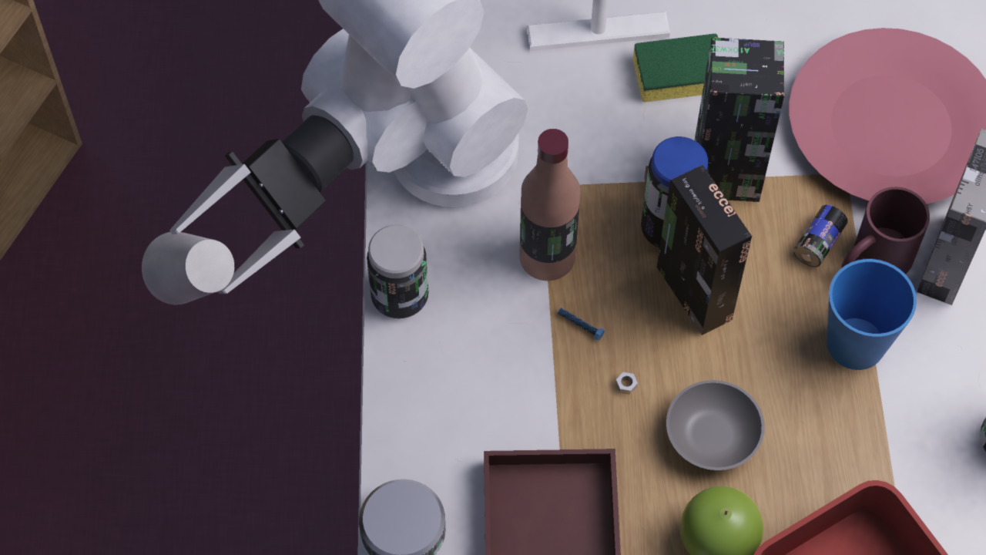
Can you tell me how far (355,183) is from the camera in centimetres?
313.1

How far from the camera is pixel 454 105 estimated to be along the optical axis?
201.8cm

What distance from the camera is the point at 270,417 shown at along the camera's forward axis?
2.941m

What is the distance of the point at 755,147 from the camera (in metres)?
2.065

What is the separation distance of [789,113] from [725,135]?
0.640 feet

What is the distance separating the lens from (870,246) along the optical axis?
2075 mm

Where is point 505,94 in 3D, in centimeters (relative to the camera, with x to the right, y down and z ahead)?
(1.3, -18.9, 205.4)

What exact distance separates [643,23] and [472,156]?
306 mm

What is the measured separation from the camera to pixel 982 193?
6.442ft

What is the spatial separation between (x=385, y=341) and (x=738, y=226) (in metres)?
0.398

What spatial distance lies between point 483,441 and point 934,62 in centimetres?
68.1

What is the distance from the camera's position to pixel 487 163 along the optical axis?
2.125 metres

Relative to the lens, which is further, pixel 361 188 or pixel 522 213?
pixel 361 188

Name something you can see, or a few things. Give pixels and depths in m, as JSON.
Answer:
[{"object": "sponge", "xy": [672, 67], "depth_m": 2.210}, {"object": "bottle", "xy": [549, 210], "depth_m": 1.991}]

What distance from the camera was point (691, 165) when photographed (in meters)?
2.020

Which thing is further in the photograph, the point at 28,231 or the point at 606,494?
the point at 28,231

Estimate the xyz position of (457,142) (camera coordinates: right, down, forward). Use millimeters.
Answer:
(-37, -138, 2040)

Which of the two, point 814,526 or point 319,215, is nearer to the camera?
point 814,526
